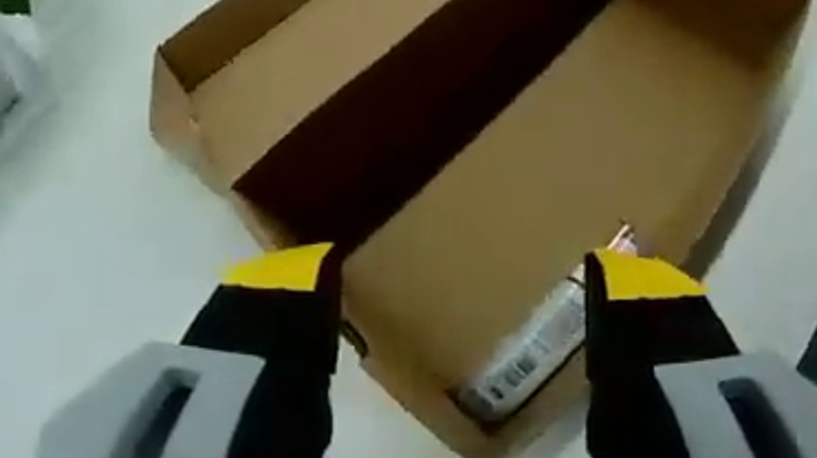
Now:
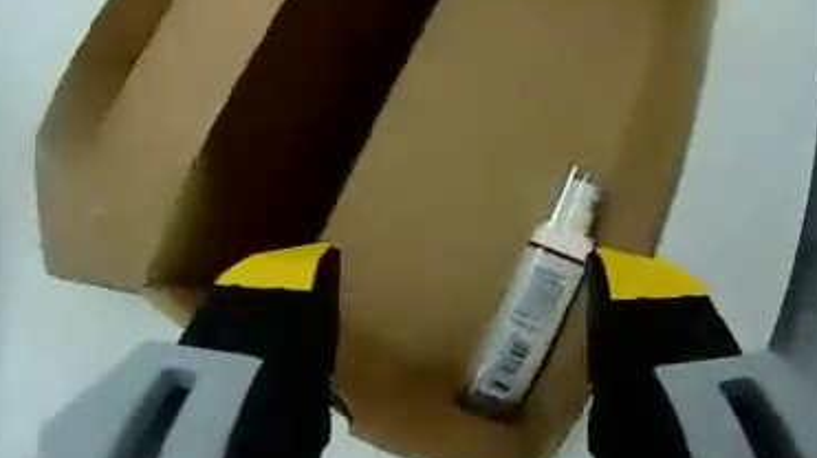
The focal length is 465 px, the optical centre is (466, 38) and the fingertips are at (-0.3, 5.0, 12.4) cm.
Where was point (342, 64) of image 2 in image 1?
[451, 92]
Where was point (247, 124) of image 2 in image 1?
[341, 121]
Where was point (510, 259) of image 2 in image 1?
[545, 288]
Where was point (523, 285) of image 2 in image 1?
[550, 313]
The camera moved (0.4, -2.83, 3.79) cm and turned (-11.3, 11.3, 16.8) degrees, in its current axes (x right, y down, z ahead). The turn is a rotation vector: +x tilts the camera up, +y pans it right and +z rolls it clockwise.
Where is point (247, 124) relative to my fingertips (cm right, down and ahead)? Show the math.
Match in image 1: (341, 121)
Lens distortion: too large to triangulate
Depth by eye ≈ 16.5 cm
Right of the camera ≈ -8.5 cm
Down from the camera ≈ 3.3 cm
From the fingertips = (right, down, depth) − fingertips = (-8.5, 3.3, 16.5) − (-0.3, 5.0, 12.4) = (-8.2, -1.7, 4.1) cm
If I closed now, would that point be between the fingertips? no
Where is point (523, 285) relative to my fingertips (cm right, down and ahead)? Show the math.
Match in image 1: (550, 313)
Lens distortion: significant, but it mostly cancels in the depth
Corrected for the turn = (550, 313) rotated by (11.3, -11.3, -16.8) degrees = (510, 178)
Parallax in y = 178 − 285 = -107 px
Pixels from centre = 178 − 38 = 140 px
Depth = (focal length × move down − pixels from centre × move ahead) ÷ parallax = (465 × (-2.83) − 140 × 3.79) ÷ (-107) = (-1315.95 − 530.6) ÷ (-107) = -1846.55 ÷ (-107) = 17.3 cm
Right of the camera ≈ 2.4 cm
Down from the camera ≈ 10.2 cm
From the fingertips = (right, down, depth) − fingertips = (2.4, 10.2, 17.3) − (-0.3, 5.0, 12.4) = (2.7, 5.2, 4.9) cm
If I closed now, would that point be between the fingertips? no
